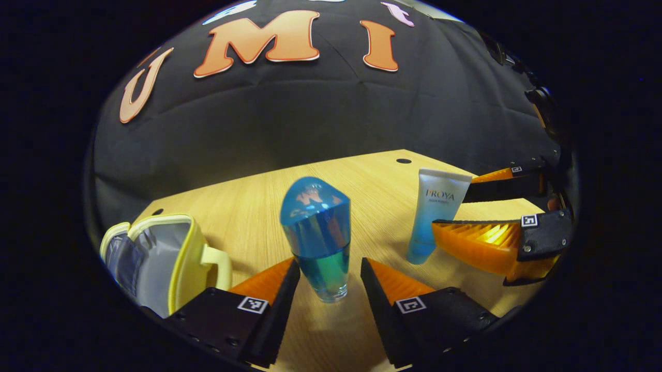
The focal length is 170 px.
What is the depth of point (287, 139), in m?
0.48
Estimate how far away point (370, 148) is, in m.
0.60
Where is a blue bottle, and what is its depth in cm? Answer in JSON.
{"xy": [316, 235], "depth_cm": 8.6}
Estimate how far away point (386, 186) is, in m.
0.36
